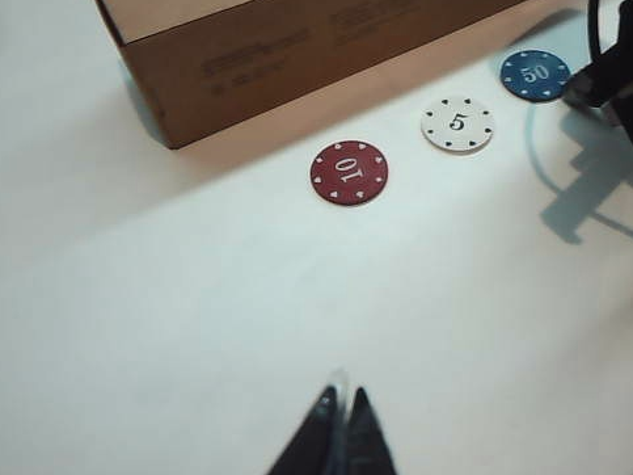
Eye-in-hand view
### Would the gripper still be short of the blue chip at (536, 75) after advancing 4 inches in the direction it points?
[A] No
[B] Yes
[B]

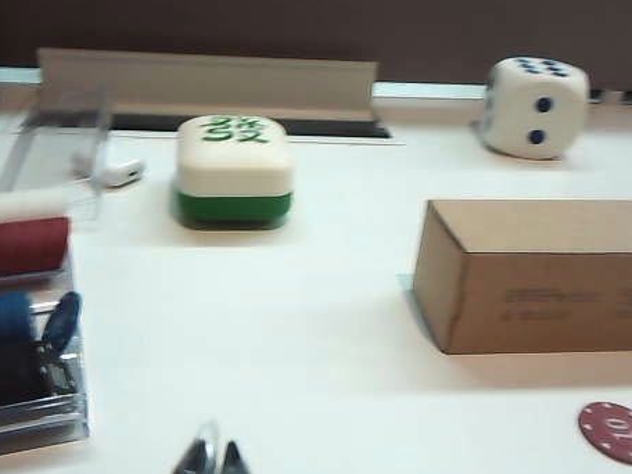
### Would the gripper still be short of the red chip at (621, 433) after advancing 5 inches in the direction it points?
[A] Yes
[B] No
[A]

